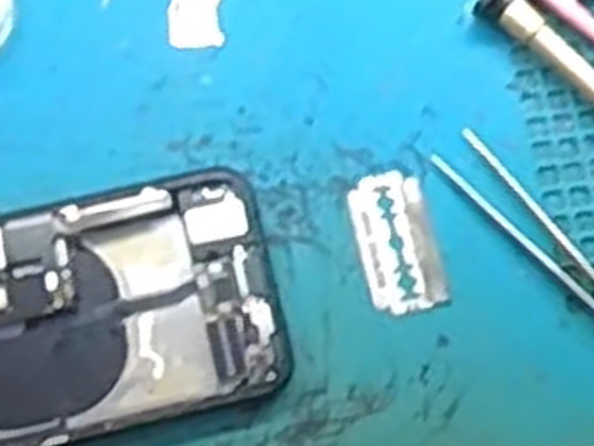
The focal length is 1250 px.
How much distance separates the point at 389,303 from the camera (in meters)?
0.362

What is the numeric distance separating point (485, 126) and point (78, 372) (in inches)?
5.55

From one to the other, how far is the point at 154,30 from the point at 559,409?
0.168 metres

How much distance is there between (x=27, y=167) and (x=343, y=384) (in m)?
0.115

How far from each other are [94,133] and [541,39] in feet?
0.452

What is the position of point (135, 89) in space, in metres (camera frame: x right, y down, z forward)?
(-0.049, -0.041, 0.383)

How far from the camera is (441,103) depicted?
38.1 cm

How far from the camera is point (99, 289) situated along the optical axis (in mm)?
362

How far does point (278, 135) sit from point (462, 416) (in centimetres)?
10.1

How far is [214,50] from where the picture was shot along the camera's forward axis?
1.270ft

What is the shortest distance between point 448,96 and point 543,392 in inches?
3.73

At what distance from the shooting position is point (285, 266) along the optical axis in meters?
0.366

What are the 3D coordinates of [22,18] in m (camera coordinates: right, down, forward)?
(-0.084, -0.063, 0.387)

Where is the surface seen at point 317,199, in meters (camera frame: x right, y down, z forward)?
(0.006, -0.007, 0.372)

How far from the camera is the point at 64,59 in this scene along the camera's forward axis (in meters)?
0.385

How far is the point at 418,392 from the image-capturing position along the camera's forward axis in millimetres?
354

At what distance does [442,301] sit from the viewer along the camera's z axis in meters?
0.362

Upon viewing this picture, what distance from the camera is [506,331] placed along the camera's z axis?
35.8 cm
